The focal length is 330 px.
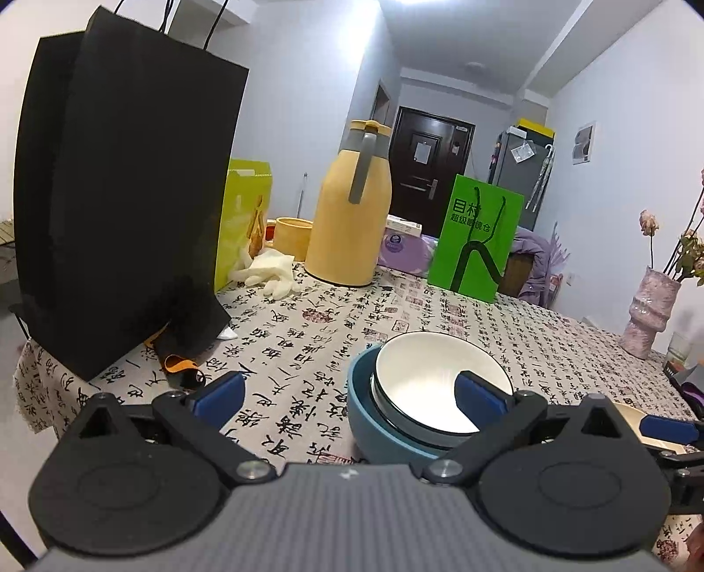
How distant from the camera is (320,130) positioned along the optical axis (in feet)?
9.251

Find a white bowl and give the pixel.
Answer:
(433, 380)

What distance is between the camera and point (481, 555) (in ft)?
0.118

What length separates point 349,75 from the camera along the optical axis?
259.2cm

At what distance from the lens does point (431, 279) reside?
796 millimetres

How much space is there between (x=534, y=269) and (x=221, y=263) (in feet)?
4.384

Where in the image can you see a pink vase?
(651, 312)

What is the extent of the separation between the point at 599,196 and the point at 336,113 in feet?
7.633

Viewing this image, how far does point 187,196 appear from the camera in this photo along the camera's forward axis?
13.36 inches

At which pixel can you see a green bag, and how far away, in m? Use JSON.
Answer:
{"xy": [477, 240], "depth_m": 0.742}

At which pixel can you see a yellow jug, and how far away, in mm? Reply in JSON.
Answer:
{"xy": [350, 216], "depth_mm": 595}

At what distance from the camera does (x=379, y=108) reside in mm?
3943

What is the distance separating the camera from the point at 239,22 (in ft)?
8.475

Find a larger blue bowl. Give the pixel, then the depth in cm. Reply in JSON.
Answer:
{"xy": [374, 424], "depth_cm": 19.8}

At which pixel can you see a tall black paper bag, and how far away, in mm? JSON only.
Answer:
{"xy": [123, 211], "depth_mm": 246}

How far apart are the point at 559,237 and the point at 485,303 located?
2106mm

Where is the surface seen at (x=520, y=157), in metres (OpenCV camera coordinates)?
(1.737, -1.380, 2.839)

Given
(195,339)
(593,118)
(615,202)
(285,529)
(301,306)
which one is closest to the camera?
(285,529)

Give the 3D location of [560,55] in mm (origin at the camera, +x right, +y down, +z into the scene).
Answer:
(1907, -2156, 1926)

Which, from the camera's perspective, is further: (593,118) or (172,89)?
(593,118)

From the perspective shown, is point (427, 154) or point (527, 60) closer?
point (527, 60)

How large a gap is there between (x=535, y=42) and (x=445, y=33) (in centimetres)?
102.6

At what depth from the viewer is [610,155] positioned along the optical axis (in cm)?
152.8
